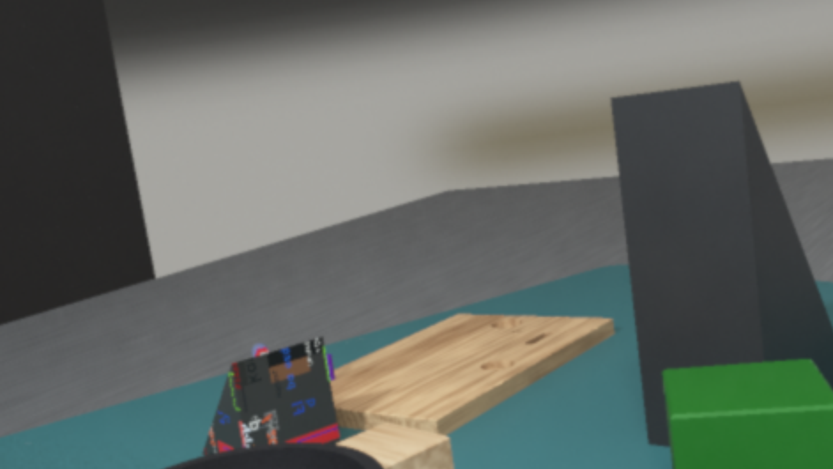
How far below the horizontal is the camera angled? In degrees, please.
around 8°
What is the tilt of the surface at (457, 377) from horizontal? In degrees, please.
around 0°
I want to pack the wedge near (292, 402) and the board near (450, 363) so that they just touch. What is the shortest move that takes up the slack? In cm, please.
around 0.6cm
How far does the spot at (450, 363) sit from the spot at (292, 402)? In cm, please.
around 11.3cm
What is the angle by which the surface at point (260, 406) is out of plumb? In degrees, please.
around 0°
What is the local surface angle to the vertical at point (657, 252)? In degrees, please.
around 0°
